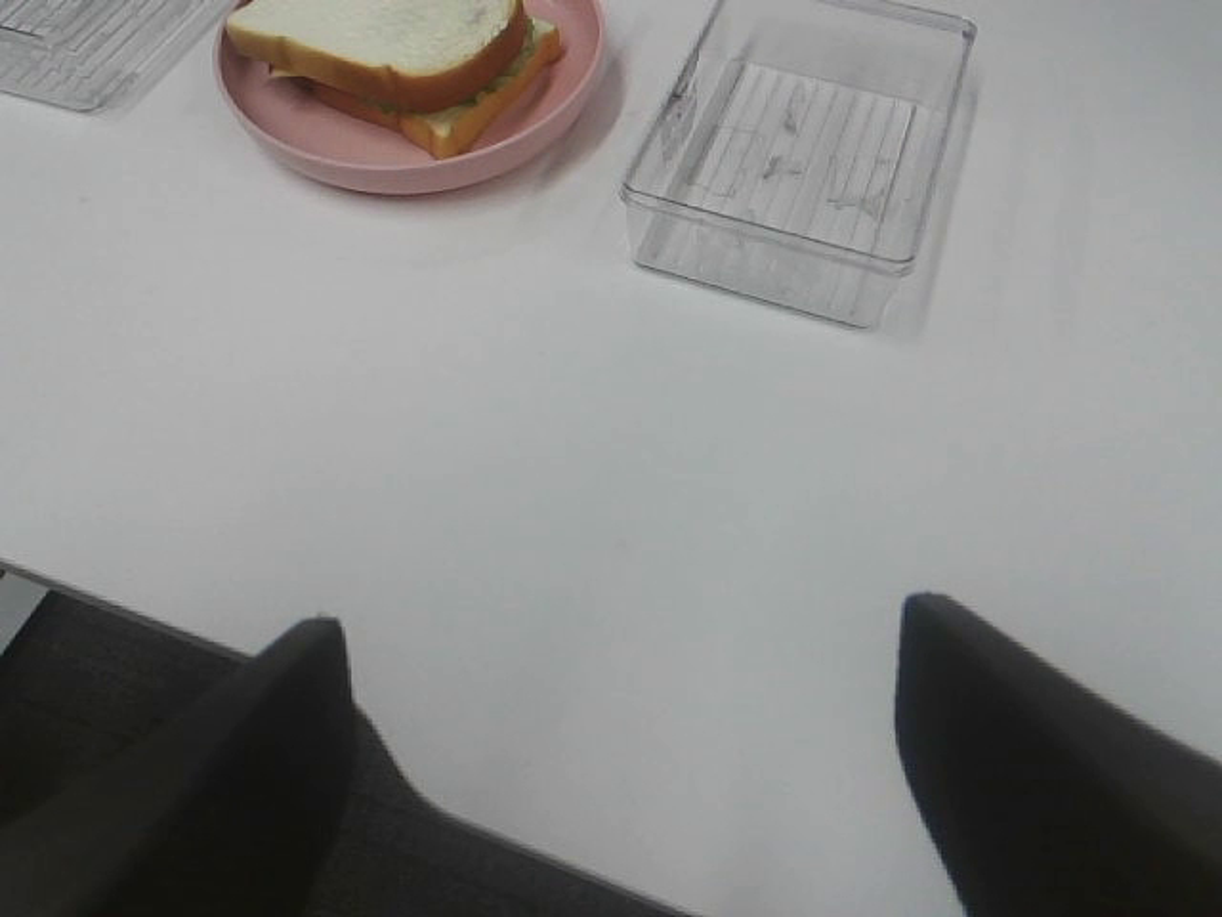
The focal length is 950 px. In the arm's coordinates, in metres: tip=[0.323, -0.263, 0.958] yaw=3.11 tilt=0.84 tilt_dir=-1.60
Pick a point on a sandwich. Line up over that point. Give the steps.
Sandwich: pixel (422, 67)
Where the gripper would land: (590, 828)
Gap right in the picture ≈ -0.083 m
Gap up in the picture ≈ 0.336 m
Picture right, in the arm's axes = (cos(yaw), sin(yaw)) = (cos(3.11), sin(3.11)) = (-1.000, 0.032)
Picture up, in the arm's axes = (-sin(yaw), cos(yaw)) = (-0.032, -1.000)
Move = gap right · picture right + gap up · picture up = -0.083 · (-1.000, 0.032) + 0.336 · (-0.032, -1.000) = (0.072, -0.339) m
New position = tip + move = (0.323, -0.263) + (0.072, -0.339) = (0.395, -0.602) m
Distance to move = √(0.072² + (-0.339)²) = 0.347 m
Lined up already (within 0.02 m)? 0.347 ≥ 0.02, so no
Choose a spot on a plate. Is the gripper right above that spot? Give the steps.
Plate: pixel (325, 144)
Where the gripper would land: (590, 828)
Gap right in the picture ≈ -0.138 m
Gap up in the picture ≈ 0.329 m
Picture right, in the arm's axes = (cos(yaw), sin(yaw)) = (cos(3.11), sin(3.11)) = (-1.000, 0.032)
Picture up, in the arm's axes = (-sin(yaw), cos(yaw)) = (-0.032, -1.000)
Move = gap right · picture right + gap up · picture up = -0.138 · (-1.000, 0.032) + 0.329 · (-0.032, -1.000) = (0.127, -0.333) m
New position = tip + move = (0.323, -0.263) + (0.127, -0.333) = (0.450, -0.596) m
Distance to move = √(0.127² + (-0.333)²) = 0.356 m
Lined up (within 0.02 m)? 0.356 ≥ 0.02, so no
